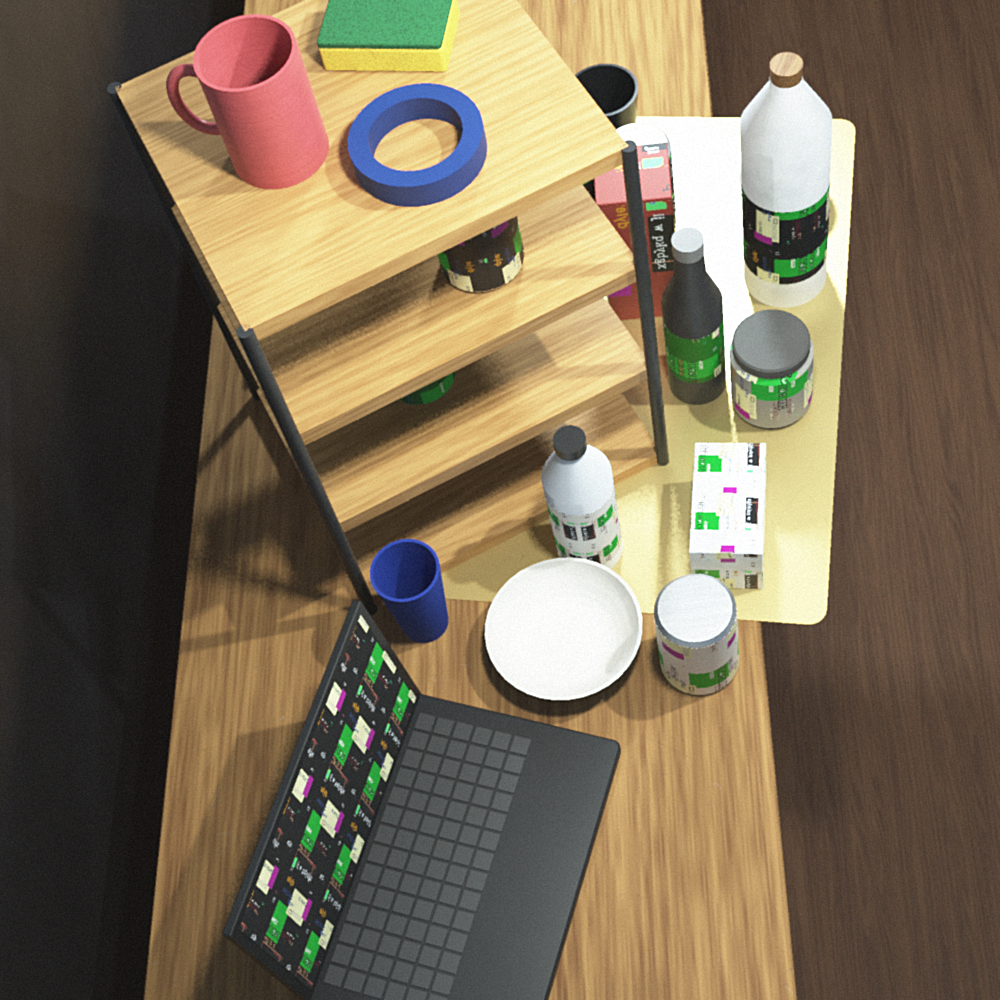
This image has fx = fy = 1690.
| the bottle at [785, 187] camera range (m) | 1.6 |
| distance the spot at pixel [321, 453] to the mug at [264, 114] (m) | 0.4 |
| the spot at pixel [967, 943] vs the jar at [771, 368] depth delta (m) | 0.5 |
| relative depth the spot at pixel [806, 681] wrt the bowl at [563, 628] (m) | 0.7 |
